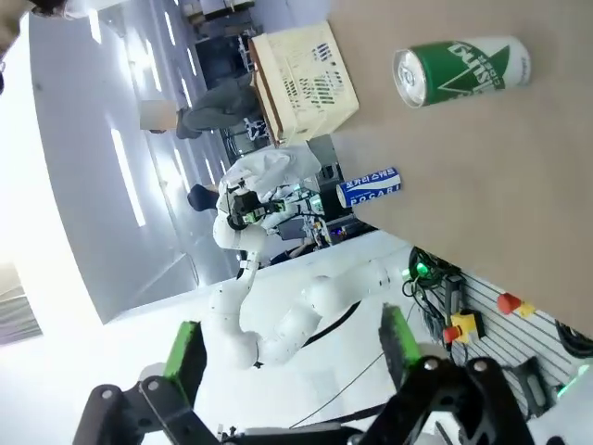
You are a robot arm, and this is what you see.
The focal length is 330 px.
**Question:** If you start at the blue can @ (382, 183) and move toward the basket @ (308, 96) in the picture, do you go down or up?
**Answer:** up

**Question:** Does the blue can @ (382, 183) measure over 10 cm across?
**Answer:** no

